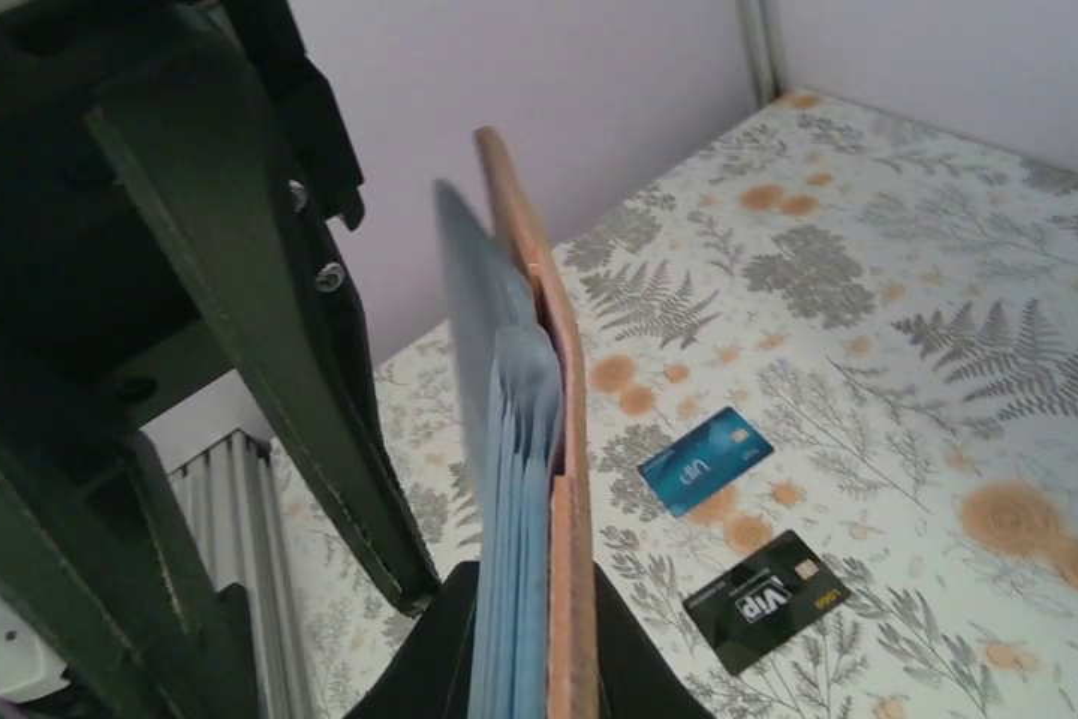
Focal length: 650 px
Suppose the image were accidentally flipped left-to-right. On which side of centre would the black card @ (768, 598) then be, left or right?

Left

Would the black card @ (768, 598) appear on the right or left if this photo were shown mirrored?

Left

